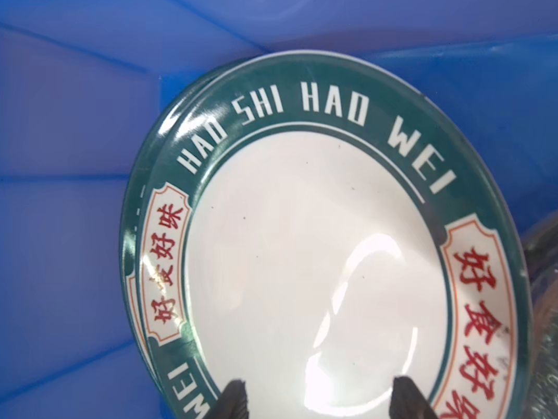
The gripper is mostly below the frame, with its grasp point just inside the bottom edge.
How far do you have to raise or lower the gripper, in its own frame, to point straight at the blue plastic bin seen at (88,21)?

Up: 8.4 cm

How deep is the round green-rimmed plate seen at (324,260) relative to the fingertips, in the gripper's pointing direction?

5.9 cm

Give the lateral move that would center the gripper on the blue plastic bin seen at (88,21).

Left: 9.2 cm

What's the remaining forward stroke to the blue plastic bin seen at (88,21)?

9.7 cm

